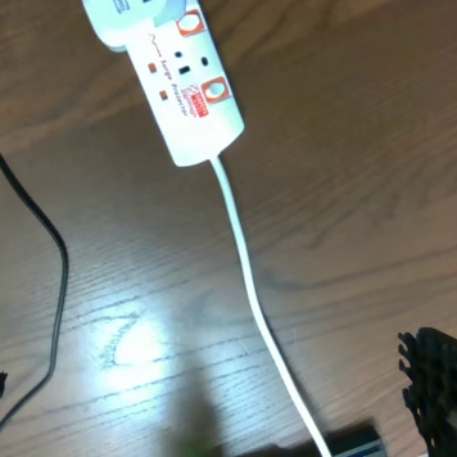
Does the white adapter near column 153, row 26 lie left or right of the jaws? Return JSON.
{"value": "left"}

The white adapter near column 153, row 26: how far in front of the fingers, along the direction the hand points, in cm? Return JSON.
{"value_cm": 25.2}

